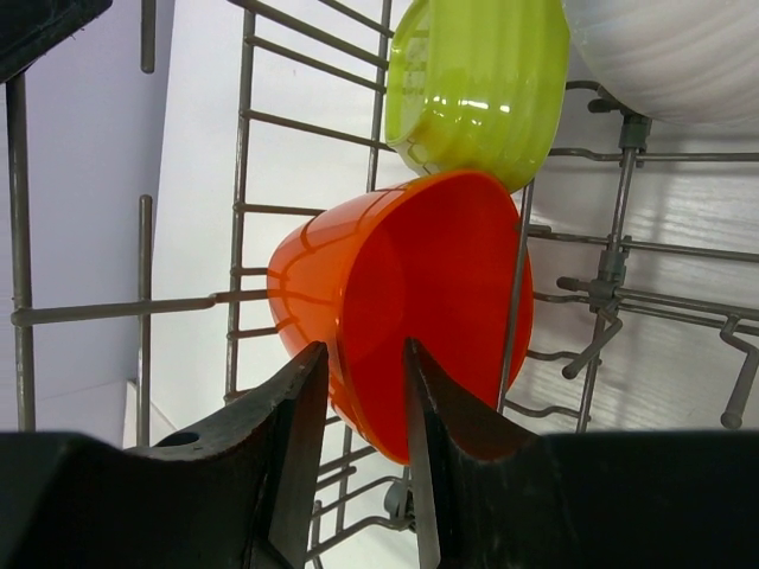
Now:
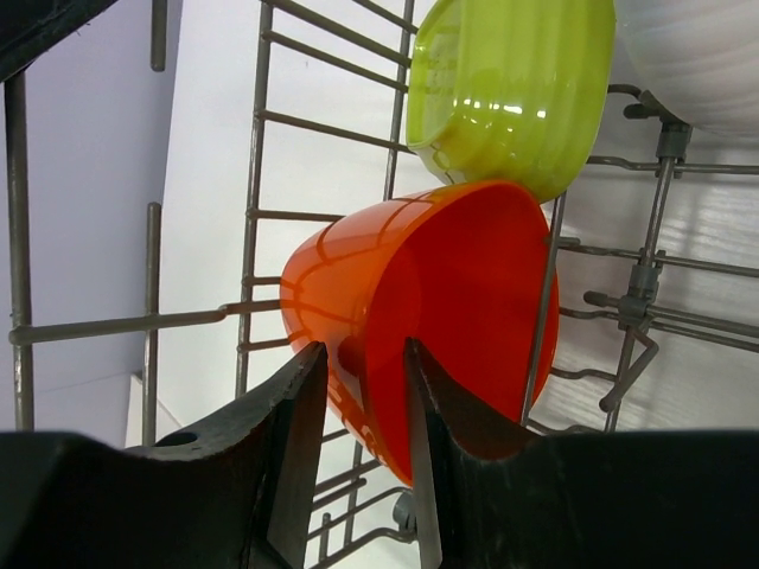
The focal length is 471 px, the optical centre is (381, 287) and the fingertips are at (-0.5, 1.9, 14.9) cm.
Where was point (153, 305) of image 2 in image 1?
[146, 291]
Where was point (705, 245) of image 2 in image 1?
[670, 232]
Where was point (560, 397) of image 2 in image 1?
[540, 383]
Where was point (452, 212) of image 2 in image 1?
[426, 200]
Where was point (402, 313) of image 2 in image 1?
[383, 298]
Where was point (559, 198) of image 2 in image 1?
[527, 187]
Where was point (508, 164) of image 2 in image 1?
[477, 155]
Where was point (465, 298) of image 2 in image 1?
[442, 283]
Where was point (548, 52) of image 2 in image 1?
[509, 52]
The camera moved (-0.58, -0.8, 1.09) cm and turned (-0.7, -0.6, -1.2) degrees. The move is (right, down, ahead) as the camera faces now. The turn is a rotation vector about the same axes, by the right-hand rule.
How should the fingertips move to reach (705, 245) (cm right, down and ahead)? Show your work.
Match in image 1: (670, 232)
Lens distortion: small
With the camera's turn undone = (670, 232) rotated by (0.7, 0.6, 1.2) degrees = (678, 232)
Parallax in x = 678 − 705 = -27 px
Pixels from centre = 678 − 381 = 297 px
Depth = (focal length × move right − pixels from centre × move ahead) / parallax = (471 × (-0.58) − 297 × 1.09) / (-27) = (-273.18 − 323.73) / (-27) = -596.91 / (-27) = 22.1 cm
Right of the camera ≈ 15.4 cm
Down from the camera ≈ -2.0 cm
From the fingertips = (right, down, depth) − fingertips = (15.4, -2.0, 22.1) − (-0.5, 1.9, 14.9) = (15.9, -3.9, 7.2) cm
Would closing now pinch that exact spot? no
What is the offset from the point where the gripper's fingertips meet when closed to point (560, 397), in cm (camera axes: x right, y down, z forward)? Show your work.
Match in image 1: (540, 383)
Lens distortion: small
With the camera's turn undone = (540, 383) rotated by (0.7, 0.6, 1.2) degrees = (543, 381)
Parallax in x = 543 − 560 = -17 px
Pixels from centre = 543 − 381 = 162 px
Depth = (focal length × move right − pixels from centre × move ahead) / parallax = (471 × (-0.58) − 162 × 1.09) / (-17) = (-273.18 − 176.58) / (-17) = -449.76 / (-17) = 26.5 cm
Right of the camera = (x − centre x) × depth / focal length = (560 − 381) × 26.5 / 471 = 10.1 cm
Down from the camera = (y − centre y) × depth / focal length = (397 − 287) × 26.5 / 471 = 6.2 cm
From the fingertips = (right, down, depth) − fingertips = (10.1, 6.2, 26.5) − (-0.5, 1.9, 14.9) = (10.6, 4.3, 11.6) cm
Would closing now pinch that exact spot? no
